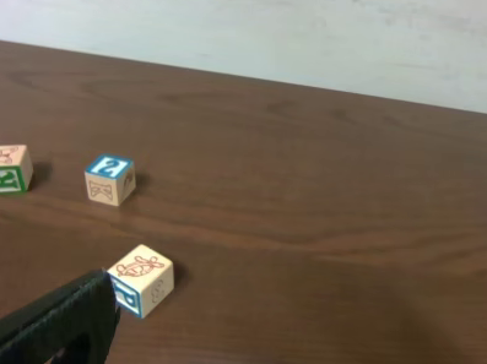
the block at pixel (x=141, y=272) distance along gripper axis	0.130 m
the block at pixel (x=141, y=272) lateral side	left
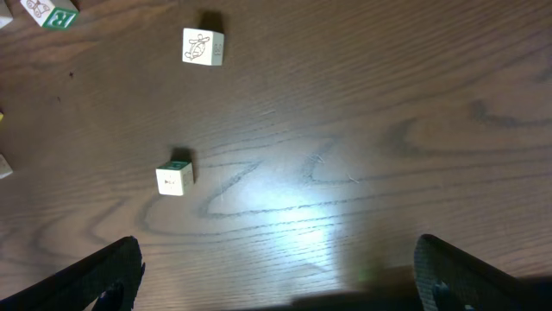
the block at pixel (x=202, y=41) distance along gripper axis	0.203 m
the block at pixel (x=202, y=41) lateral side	left
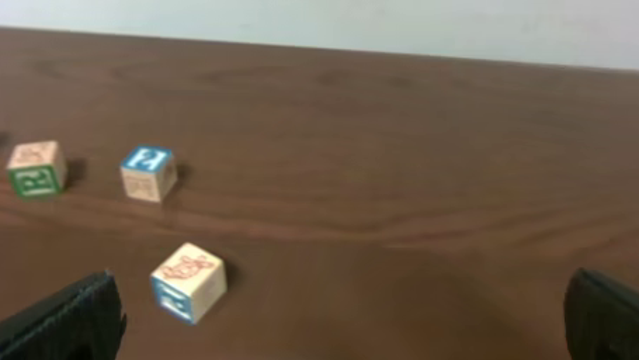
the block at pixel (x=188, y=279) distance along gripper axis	0.134 m
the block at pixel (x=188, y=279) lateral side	left
